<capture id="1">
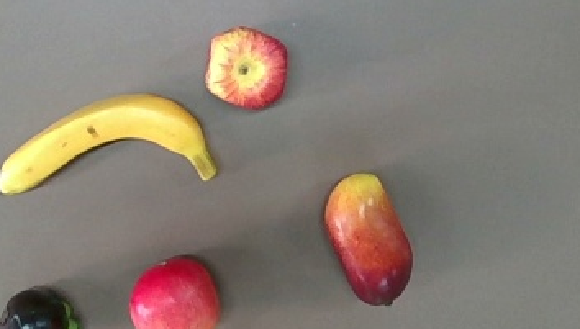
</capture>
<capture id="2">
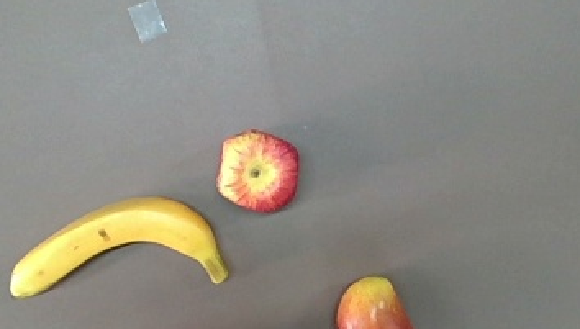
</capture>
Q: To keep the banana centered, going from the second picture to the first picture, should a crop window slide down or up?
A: up
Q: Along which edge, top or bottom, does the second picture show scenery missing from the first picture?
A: top
